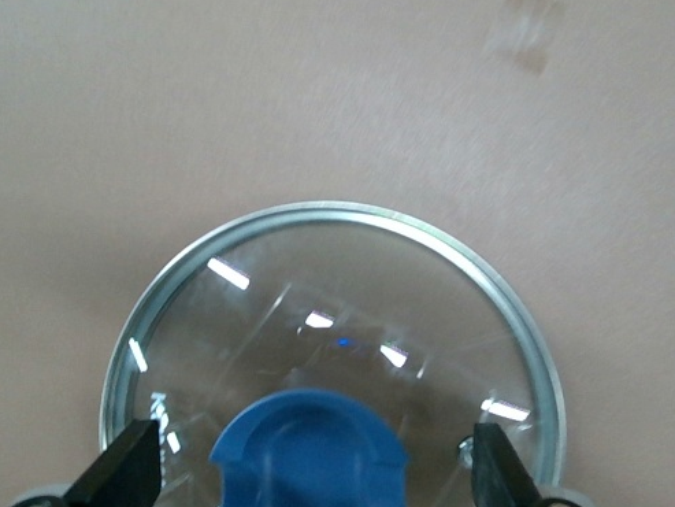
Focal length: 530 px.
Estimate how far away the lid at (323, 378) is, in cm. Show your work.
Physical span ≈ 17.0 cm
Edge pixels: (107, 378), (556, 378)
Span in the image = 556 - 107 = 449 px
Distance = focal length × physical span / span in the image = 530 × 17.0 / 449 = 20.1 cm
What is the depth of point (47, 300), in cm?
20.9
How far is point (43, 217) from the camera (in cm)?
20.8
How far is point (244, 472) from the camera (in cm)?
15.2
